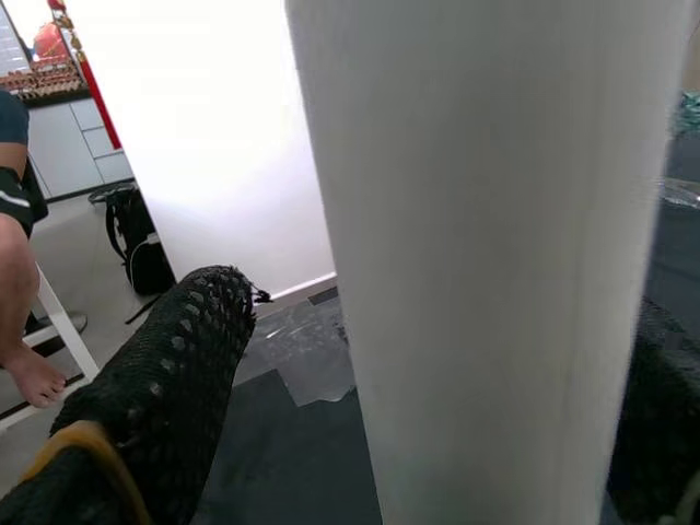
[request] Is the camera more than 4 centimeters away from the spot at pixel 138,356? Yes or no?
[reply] yes
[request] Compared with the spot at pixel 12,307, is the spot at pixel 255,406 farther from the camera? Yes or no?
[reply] no
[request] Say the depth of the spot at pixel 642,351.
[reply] 6.3 centimeters.
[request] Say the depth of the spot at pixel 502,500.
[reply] About 6.3 centimeters.
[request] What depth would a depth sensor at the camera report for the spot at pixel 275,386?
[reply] 29.2 centimeters, roughly.
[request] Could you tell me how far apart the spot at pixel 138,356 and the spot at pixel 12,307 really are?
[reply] Roughly 110.6 centimeters.
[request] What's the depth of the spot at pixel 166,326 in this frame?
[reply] Maybe 6.9 centimeters.
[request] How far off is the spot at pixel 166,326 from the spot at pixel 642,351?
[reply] approx 7.1 centimeters
